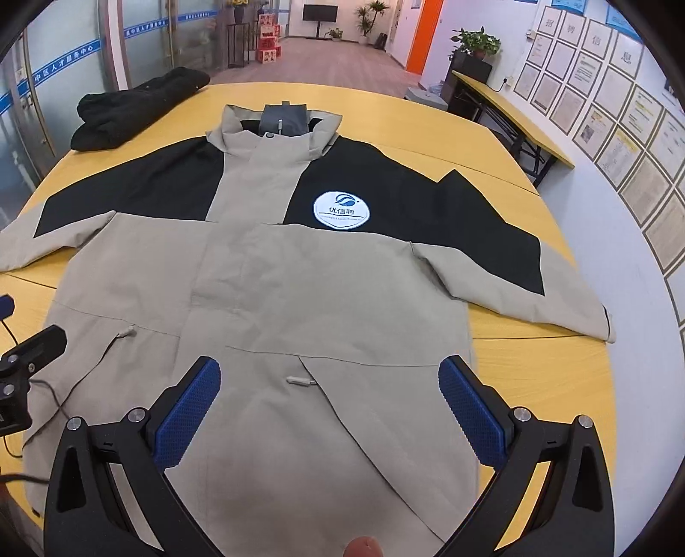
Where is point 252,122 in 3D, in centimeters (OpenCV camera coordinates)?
(-14.5, -30.7, 42.3)

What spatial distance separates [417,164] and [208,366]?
1.665ft

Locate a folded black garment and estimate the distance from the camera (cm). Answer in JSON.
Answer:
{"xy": [137, 109], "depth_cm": 42.1}

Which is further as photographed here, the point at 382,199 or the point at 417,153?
the point at 417,153

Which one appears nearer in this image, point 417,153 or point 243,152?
point 243,152

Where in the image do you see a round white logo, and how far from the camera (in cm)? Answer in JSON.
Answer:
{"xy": [341, 210], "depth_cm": 34.0}

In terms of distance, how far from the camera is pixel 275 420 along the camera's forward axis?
0.680 ft

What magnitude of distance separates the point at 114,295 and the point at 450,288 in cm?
41.0

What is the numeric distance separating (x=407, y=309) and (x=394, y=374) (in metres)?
0.076

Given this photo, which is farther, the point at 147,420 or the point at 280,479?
the point at 280,479

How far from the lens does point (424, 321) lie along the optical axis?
27.8cm

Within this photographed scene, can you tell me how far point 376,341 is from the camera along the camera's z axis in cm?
25.9

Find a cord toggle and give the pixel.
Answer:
(300, 380)

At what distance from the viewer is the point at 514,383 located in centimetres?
25.3

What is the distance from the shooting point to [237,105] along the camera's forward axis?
0.545 metres

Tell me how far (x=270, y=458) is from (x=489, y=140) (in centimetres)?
94.4

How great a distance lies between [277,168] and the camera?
369 millimetres

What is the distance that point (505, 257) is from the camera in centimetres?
35.3

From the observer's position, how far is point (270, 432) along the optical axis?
7.91 inches

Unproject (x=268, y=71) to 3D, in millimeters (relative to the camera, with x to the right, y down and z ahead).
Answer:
(-864, -3054, 2826)
